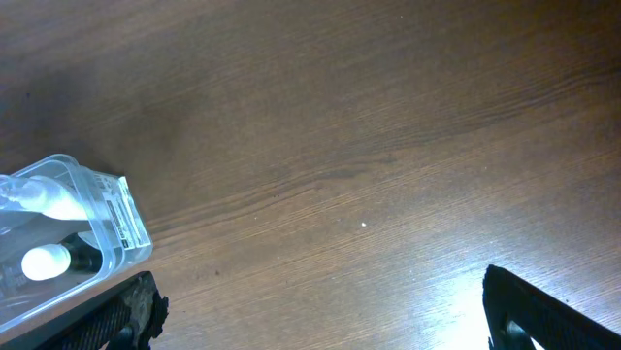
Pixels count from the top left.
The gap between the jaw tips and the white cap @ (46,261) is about 30.4 cm.
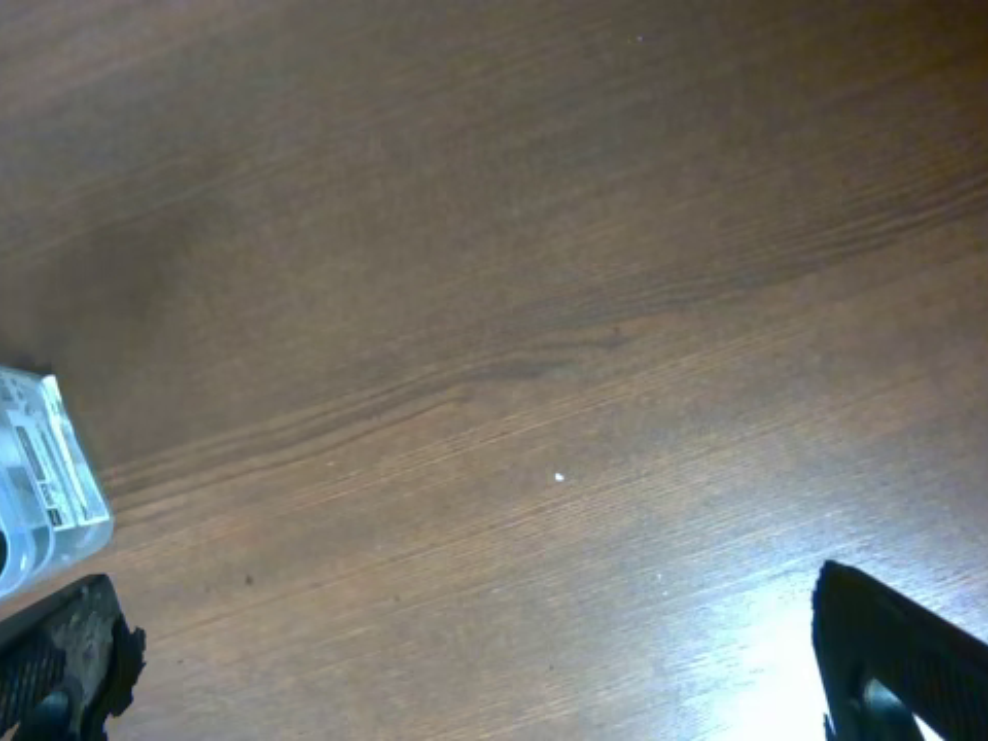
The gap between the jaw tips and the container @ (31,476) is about 31.6 cm.
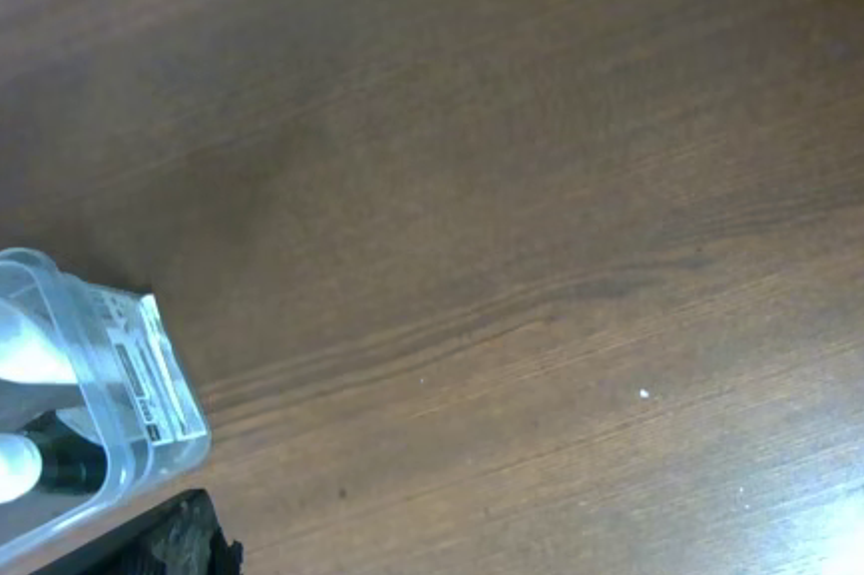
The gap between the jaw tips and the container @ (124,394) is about 31.1 cm.
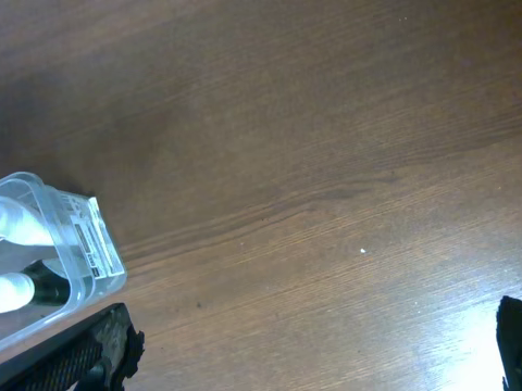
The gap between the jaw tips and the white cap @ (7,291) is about 30.4 cm.
